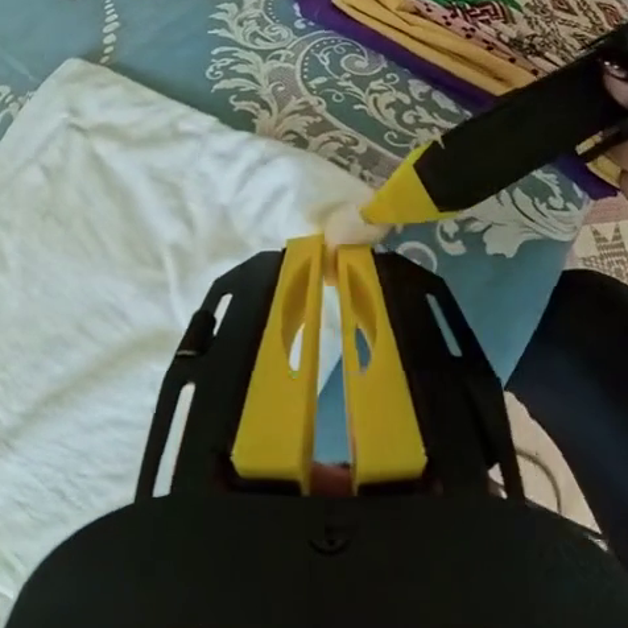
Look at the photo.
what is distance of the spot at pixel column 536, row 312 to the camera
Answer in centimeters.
It's roughly 31.1 cm from the lens.
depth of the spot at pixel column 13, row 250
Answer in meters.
That's 0.282 m.
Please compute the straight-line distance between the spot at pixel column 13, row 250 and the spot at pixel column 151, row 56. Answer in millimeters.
~259 mm
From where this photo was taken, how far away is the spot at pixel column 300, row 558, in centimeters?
I'd say 5.0 cm.
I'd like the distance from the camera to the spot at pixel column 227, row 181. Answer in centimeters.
Around 29.3 cm.
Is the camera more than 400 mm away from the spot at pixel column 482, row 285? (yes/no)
no
